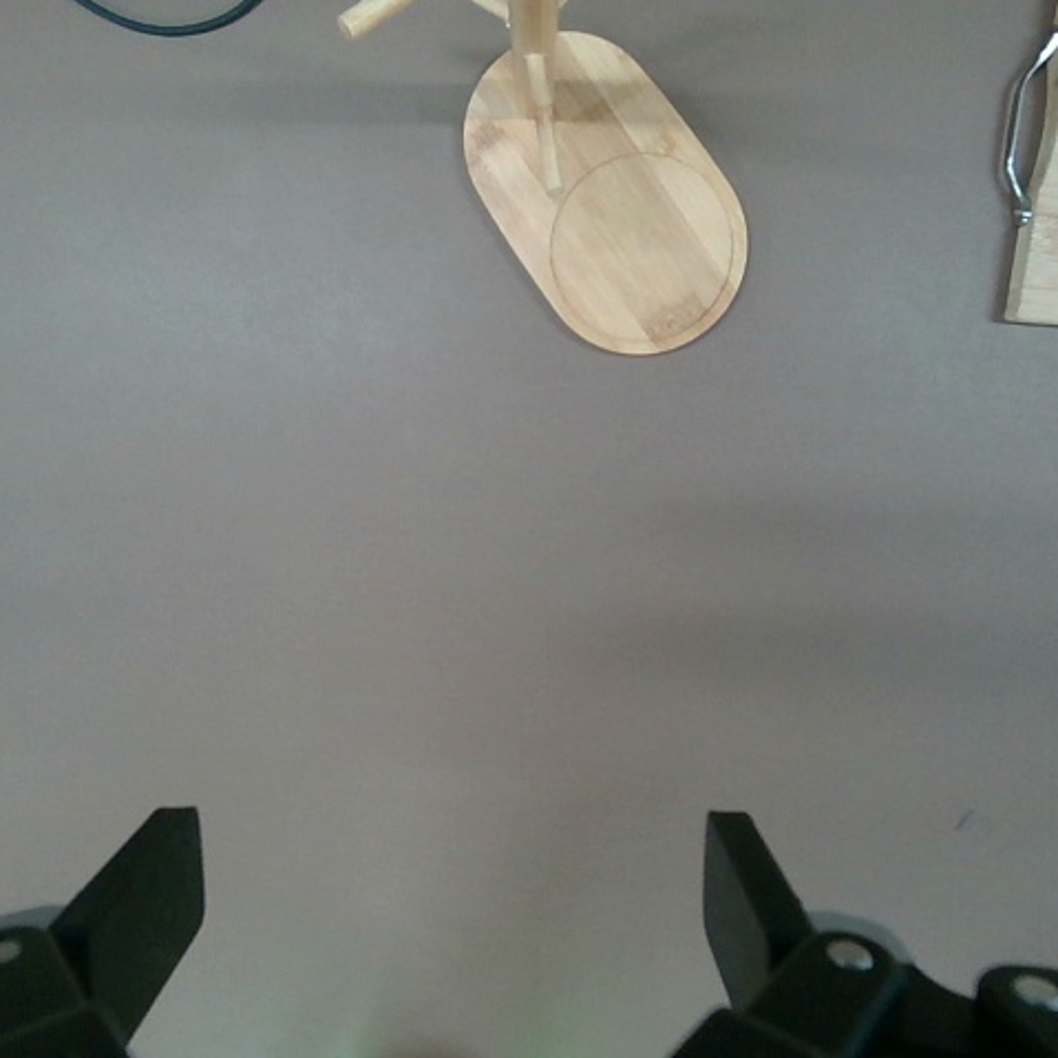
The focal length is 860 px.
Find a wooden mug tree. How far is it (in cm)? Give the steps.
Location: (599, 186)
Endpoints: (500, 226), (670, 106)
Size in pixels = √((670 - 500)² + (226 - 106)²) = 208 px
Real size ≈ 13.2 cm
Distance = focal length × real size / size in pixels = 860 × 13.2 / 208 = 54.6 cm
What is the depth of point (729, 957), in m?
0.13
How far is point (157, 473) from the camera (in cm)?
60.4
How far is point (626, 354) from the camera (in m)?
0.57
